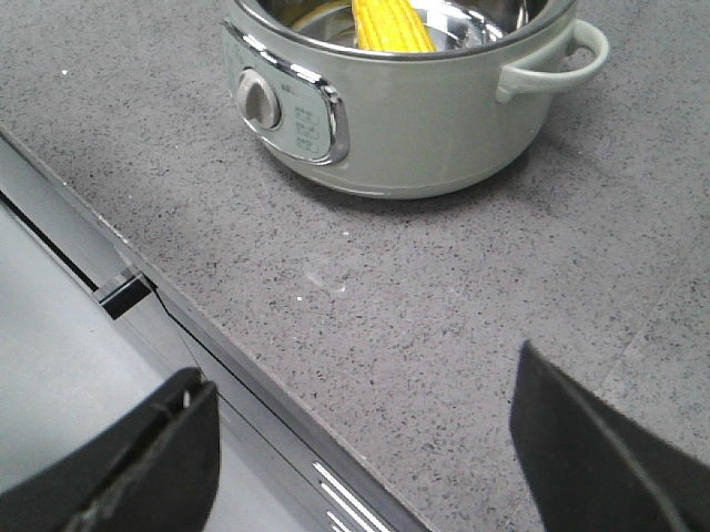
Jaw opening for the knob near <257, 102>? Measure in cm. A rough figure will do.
4 centimetres
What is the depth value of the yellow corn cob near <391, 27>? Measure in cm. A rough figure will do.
38 centimetres
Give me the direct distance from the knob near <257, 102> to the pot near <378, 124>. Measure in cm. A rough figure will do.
8 centimetres
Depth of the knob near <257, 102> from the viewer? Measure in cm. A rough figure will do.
35 centimetres
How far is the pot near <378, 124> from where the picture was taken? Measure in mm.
329 millimetres
